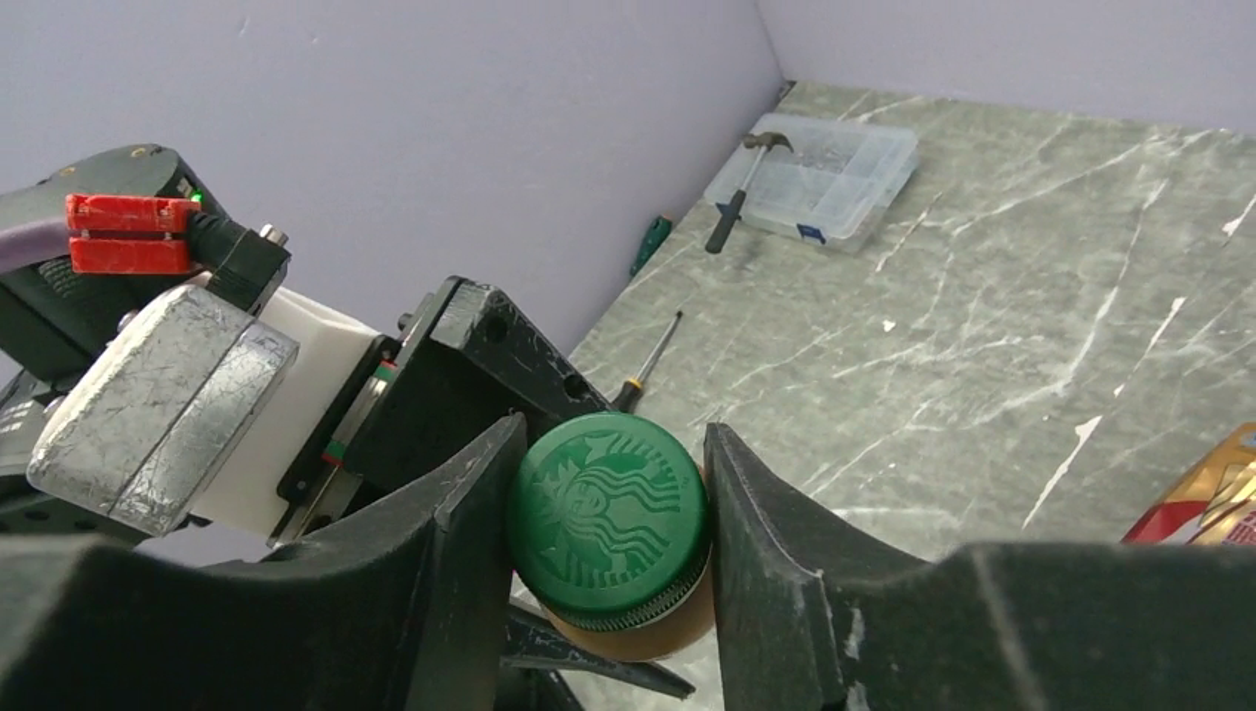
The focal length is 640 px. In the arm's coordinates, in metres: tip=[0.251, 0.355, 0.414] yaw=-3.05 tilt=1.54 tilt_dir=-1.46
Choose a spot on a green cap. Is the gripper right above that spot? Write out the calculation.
Green cap: at (608, 519)
Where the gripper would land: (961, 705)
Offset right in the picture ≈ 0.010 m (measured in the arm's xy plane; from this camera angle, the point appears left of the landing spot)
Offset up in the picture ≈ -0.030 m (measured in the arm's xy plane; from this camera angle, the point appears above the landing spot)
Picture right, in the arm's axes = (cos(yaw), sin(yaw)) = (cos(-3.05), sin(-3.05)) = (-0.996, -0.091)
Picture up, in the arm's axes = (-sin(yaw), cos(yaw)) = (0.091, -0.996)
Move = offset right * picture right + offset up * picture up = 0.010 * (-0.996, -0.091) + (-0.030) * (0.091, -0.996) = (-0.013, 0.029) m
Target = tip + move = (0.251, 0.355) + (-0.013, 0.029) = (0.238, 0.384) m
Length of the move = sqrt((-0.013)^2 + 0.029^2) = 0.032 m
Lined up (within 0.02 m)? 0.032 >= 0.02, so no
